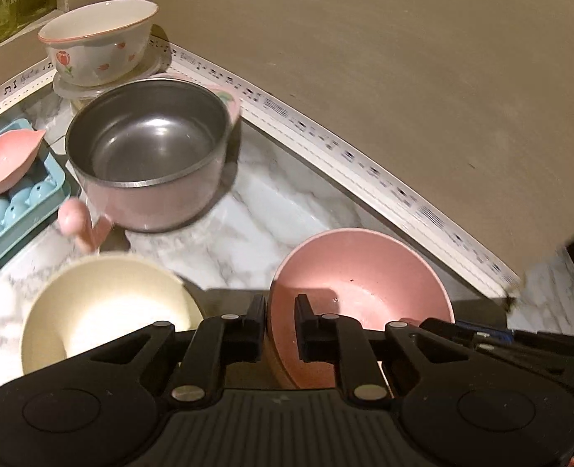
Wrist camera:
Which is the closer of the two, the surface at [312, 355] or the surface at [38, 311]? Reply in plain English.
Closer: the surface at [312, 355]

How far back is the surface at [111, 39] relative to the surface at [104, 258], as seen by the camera? [centimeters] Reply in plain English.
By about 2.4 cm.

depth from camera for the surface at [522, 224]
[centimeters] Reply in plain English.
That's 17.0 cm.

How far does the camera sit from the surface at [172, 213]? [centimeters] Reply in plain English.
Roughly 20.7 cm.

